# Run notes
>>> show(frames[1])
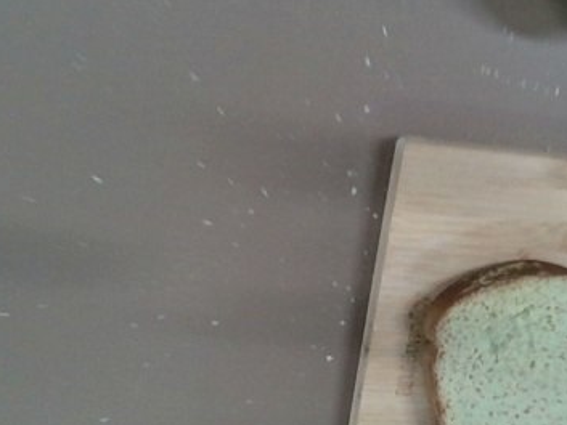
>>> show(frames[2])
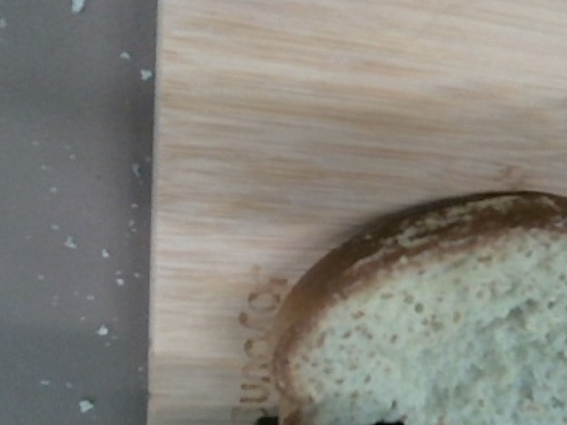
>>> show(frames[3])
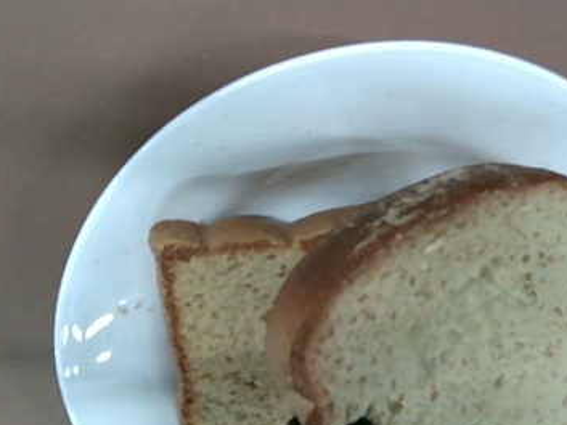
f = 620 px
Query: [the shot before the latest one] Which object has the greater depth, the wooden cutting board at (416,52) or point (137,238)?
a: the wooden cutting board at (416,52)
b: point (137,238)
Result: b
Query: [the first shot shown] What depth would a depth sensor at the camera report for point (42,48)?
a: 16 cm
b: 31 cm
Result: b
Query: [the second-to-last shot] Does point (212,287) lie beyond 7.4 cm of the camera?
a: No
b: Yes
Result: b
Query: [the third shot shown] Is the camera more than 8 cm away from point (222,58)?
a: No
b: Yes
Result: b
